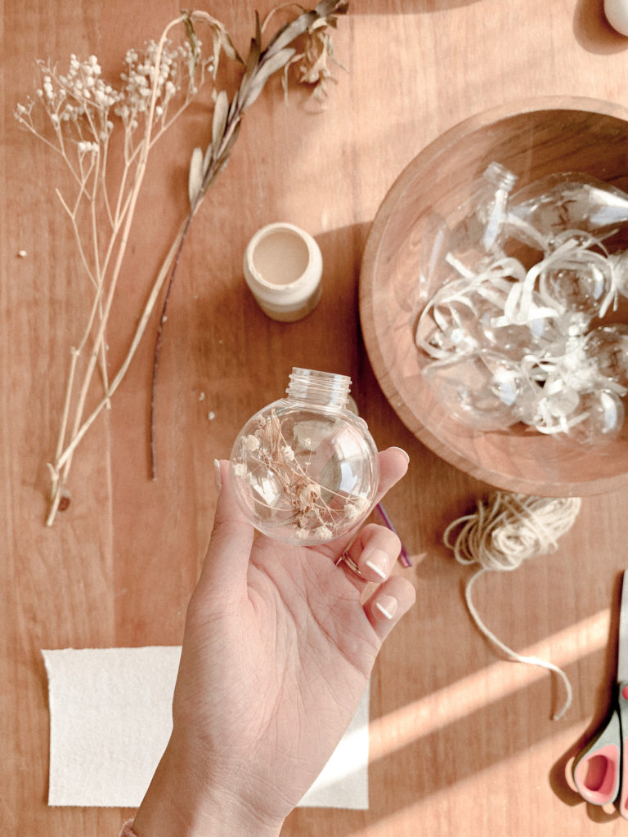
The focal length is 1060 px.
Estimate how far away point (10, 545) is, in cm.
77.4
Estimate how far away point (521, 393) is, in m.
0.69
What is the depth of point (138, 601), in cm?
76.4
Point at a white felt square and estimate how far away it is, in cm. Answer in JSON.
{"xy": [140, 729], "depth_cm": 76.7}
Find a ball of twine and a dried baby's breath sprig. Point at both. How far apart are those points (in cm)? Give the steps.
Ball of twine: at (510, 548), depth ~ 73.5 cm
Dried baby's breath sprig: at (107, 194), depth ~ 77.0 cm
Gap across the image ~ 38.3 cm
Depth gap = 77.0 - 73.5 = 3.5 cm
Total distance = sqrt(gap across the image**2 + depth gap**2) = sqrt(38.3**2 + 3.5**2) = 38.5 cm
